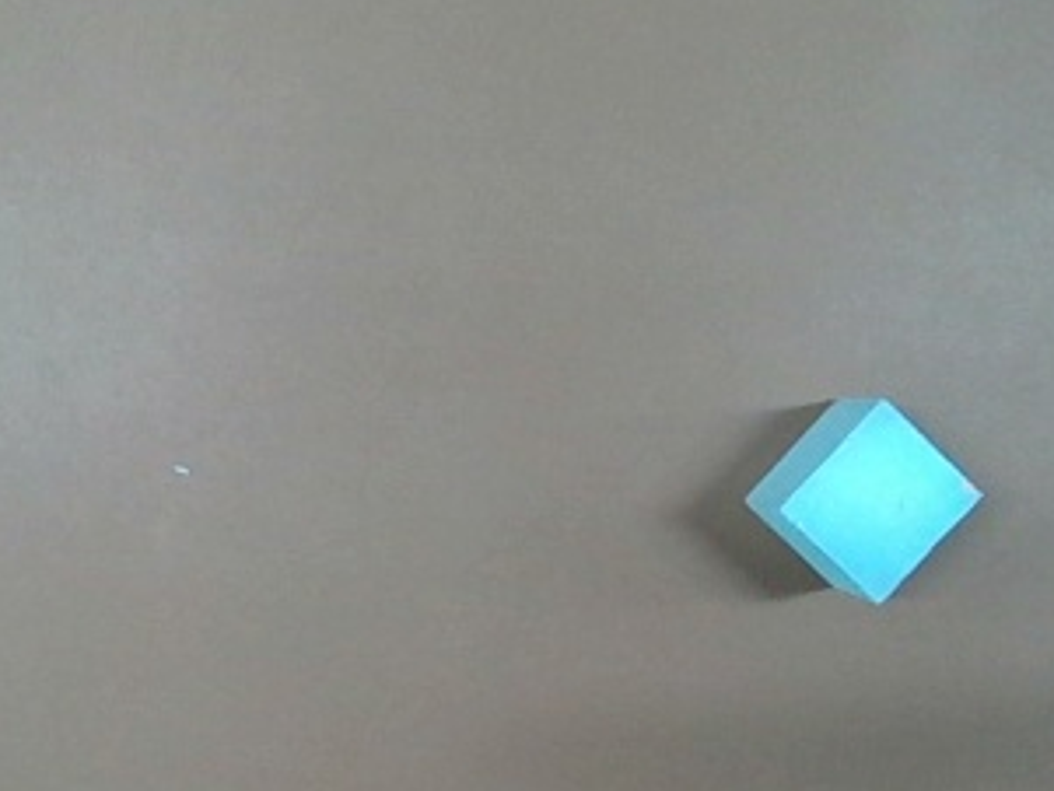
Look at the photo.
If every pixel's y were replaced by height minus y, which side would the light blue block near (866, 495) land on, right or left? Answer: Right.
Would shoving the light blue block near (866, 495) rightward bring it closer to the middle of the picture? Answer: No.
